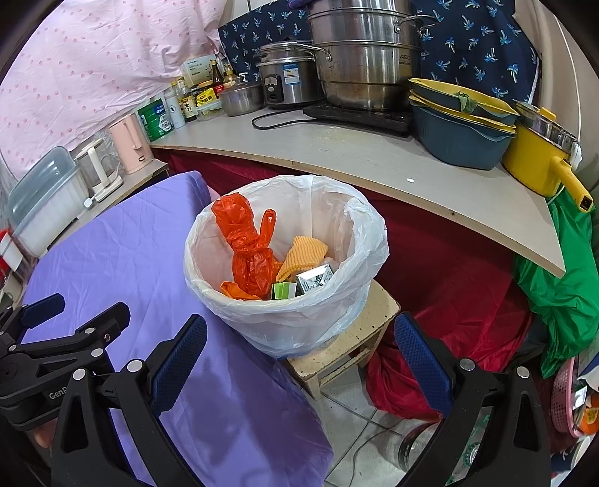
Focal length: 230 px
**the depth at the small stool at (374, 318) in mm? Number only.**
456

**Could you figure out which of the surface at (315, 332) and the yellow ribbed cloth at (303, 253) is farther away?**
yellow ribbed cloth at (303, 253)

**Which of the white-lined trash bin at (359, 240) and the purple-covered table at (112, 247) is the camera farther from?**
purple-covered table

